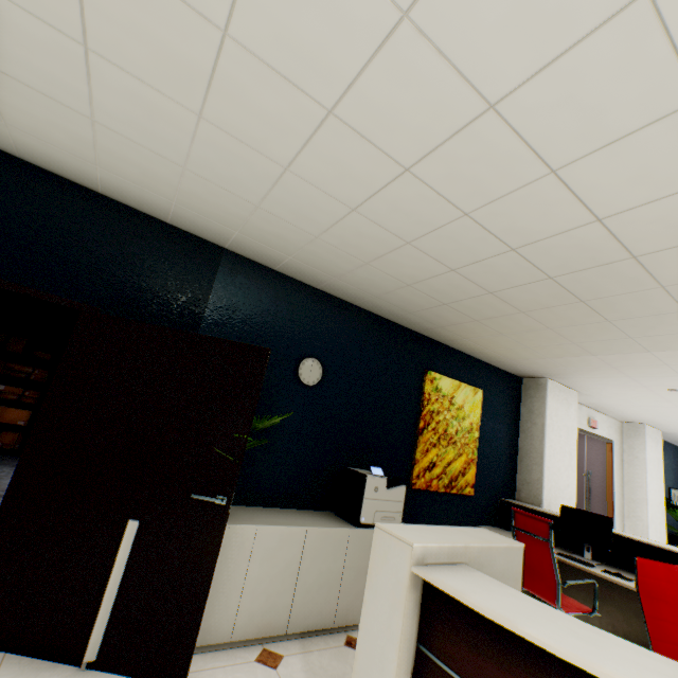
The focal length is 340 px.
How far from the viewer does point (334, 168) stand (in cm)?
193

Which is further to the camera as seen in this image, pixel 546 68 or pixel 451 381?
pixel 451 381

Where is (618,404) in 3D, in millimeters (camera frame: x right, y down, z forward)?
(4960, 1158, 6023)

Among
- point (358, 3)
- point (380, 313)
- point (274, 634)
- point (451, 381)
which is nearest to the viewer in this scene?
point (358, 3)

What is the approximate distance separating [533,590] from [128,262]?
4.78 m

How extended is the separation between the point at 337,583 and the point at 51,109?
3848 millimetres

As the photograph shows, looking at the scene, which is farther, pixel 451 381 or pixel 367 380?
pixel 451 381

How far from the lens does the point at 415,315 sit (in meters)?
3.84

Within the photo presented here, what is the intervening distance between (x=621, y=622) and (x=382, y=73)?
563 cm

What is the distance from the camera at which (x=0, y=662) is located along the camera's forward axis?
190cm

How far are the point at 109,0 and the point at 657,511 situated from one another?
420 inches

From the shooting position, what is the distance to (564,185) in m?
1.73

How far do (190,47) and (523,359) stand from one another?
187 inches

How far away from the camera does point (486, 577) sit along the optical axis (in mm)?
1469

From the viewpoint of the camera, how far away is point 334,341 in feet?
12.2

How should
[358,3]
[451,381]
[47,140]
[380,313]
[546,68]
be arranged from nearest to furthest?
1. [358,3]
2. [546,68]
3. [47,140]
4. [380,313]
5. [451,381]

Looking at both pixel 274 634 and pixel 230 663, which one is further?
pixel 274 634

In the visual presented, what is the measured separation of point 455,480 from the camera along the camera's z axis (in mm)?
4430

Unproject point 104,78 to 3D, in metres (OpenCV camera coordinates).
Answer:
(-1.15, -1.27, 1.66)

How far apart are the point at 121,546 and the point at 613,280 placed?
375 cm

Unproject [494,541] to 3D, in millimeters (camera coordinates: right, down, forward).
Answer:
(811, 1060, 1771)

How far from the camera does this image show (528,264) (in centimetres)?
245

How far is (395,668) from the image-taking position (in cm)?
134
